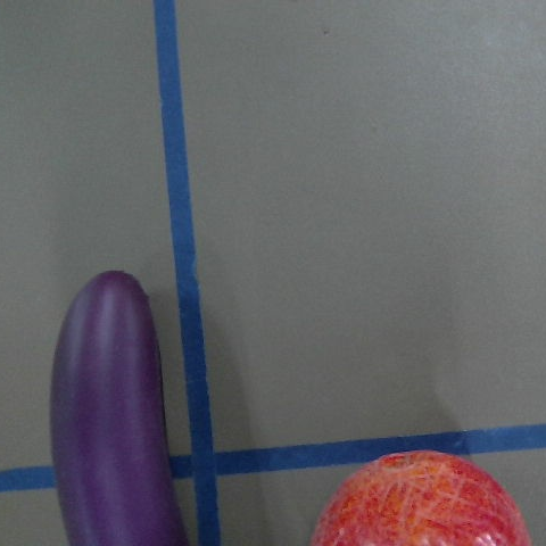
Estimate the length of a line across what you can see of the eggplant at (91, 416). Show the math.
True size ≈ 4.3 cm
Edges: (50, 423), (163, 405)
Apparent size = √((163 − 50)² + (423 − 405)²) = 114 px
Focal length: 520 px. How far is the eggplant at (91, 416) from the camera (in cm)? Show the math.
Distance from the camera = focal length × true size ÷ apparent size = 520 × 4.3 ÷ 114 = 19.6 cm
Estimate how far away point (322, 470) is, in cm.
22.5
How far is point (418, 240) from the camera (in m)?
0.229
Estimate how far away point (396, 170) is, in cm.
23.2
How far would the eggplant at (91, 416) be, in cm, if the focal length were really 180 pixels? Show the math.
Distance from the camera = focal length × true size ÷ apparent size = 180 × 4.3 ÷ 114 = 6.8 cm
